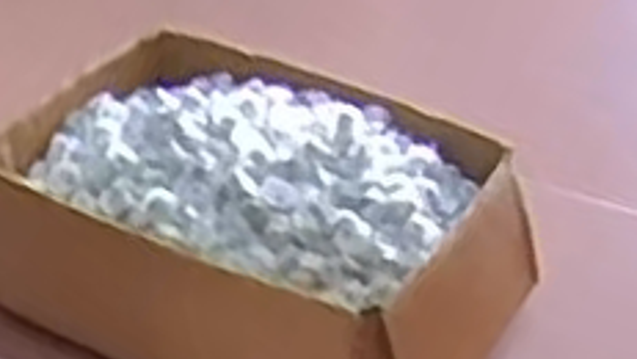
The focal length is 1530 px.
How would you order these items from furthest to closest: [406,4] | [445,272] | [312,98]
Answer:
[406,4] > [312,98] > [445,272]

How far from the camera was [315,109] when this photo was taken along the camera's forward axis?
4.593 ft

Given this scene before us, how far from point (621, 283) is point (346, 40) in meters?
0.90

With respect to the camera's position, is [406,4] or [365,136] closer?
[365,136]

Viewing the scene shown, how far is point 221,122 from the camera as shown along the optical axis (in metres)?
1.39

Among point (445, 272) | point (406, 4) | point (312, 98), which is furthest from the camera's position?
point (406, 4)

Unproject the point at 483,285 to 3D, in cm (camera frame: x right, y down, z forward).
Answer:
(14.1, 9.0, 130.2)

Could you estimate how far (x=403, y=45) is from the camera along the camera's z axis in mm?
2359

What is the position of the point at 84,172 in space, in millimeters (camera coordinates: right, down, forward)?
(-208, -6, 1376)

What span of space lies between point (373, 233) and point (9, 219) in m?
0.33

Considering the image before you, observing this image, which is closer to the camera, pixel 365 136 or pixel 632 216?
pixel 365 136

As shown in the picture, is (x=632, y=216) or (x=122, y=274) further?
(x=632, y=216)

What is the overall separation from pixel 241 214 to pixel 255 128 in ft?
0.33

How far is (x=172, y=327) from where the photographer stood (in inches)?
52.02

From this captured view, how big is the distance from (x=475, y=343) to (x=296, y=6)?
42.19 inches

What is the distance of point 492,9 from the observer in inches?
93.59

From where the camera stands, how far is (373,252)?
4.262ft

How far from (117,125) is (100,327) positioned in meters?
0.19

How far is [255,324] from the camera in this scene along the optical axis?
1.27 meters

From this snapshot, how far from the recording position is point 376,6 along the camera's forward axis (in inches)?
91.33

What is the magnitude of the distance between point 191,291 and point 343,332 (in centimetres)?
14.4

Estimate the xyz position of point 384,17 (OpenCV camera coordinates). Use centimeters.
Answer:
(10.0, -24.2, 232.8)

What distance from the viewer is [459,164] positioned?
1408 mm
